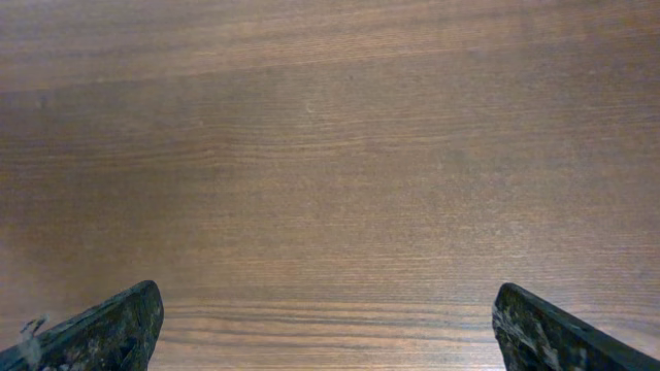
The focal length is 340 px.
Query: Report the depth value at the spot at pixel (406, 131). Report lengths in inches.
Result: 12.7
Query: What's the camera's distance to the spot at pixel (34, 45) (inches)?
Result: 15.3
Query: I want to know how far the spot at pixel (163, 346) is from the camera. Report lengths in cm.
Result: 29.1
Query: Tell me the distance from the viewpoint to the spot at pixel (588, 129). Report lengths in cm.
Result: 30.8
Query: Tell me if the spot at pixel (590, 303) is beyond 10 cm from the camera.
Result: yes
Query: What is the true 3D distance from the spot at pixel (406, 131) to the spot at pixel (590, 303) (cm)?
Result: 21.0
